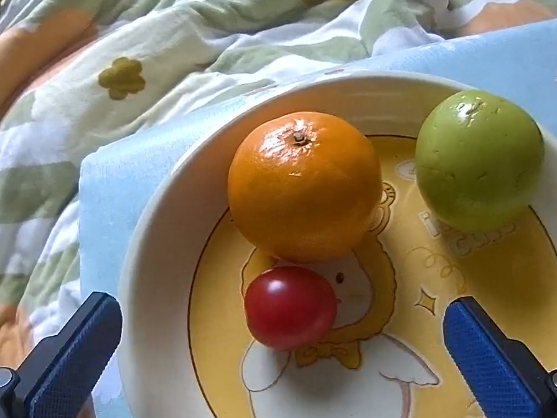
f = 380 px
If the photo were cut along a vertical line running between the green apple near (478, 150) and the mandarin near (305, 184), which piece would hold the green apple near (478, 150), the right or left one?
Right.

Suppose a robot must pull the green apple near (478, 150), not push it, so it ends up further off-centre in the image. Which side of the green apple near (478, 150) should the gripper hold, left or right?
Right.

Cutting away the image from the top down, is the green apple near (478, 150) gone before the small red tomato near (292, 305)?
Yes.

